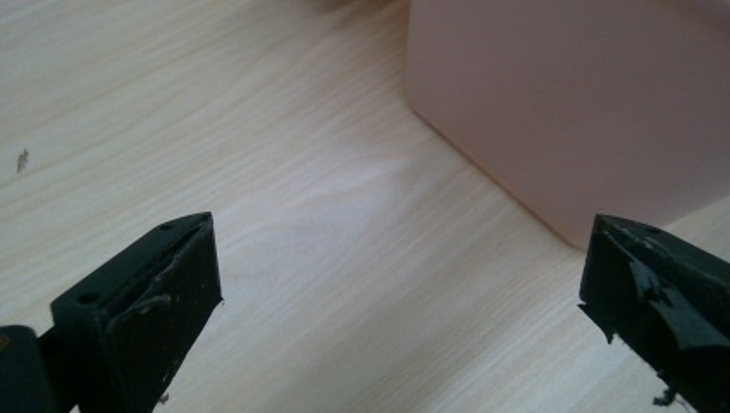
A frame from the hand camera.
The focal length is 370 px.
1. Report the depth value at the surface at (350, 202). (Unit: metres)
Somewhere near 0.203 m.
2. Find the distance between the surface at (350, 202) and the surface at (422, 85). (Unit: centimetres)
7.5 cm or so.
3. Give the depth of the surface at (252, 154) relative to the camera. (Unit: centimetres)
I'd estimate 21.9 cm.
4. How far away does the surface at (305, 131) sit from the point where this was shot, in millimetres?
It's 224 mm away.
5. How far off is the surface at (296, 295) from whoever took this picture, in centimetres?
Roughly 18.3 cm from the viewpoint.
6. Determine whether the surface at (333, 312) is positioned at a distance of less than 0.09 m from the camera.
no
